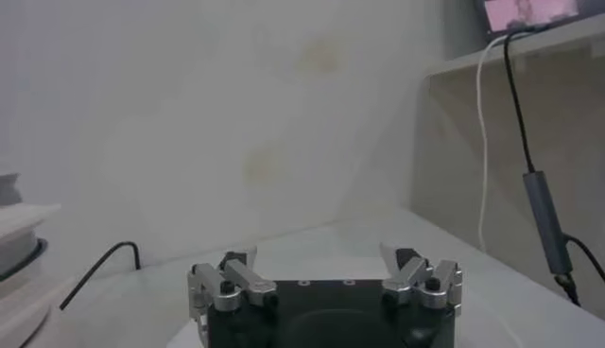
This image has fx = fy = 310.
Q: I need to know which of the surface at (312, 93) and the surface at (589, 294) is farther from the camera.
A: The surface at (589, 294).
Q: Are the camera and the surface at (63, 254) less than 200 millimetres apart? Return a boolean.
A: False
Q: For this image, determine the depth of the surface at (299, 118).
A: Around 592 millimetres.
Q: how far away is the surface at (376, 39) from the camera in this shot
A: Around 604 millimetres.
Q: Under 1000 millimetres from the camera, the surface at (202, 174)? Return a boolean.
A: True
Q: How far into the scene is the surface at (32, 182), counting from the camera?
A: Around 535 millimetres.
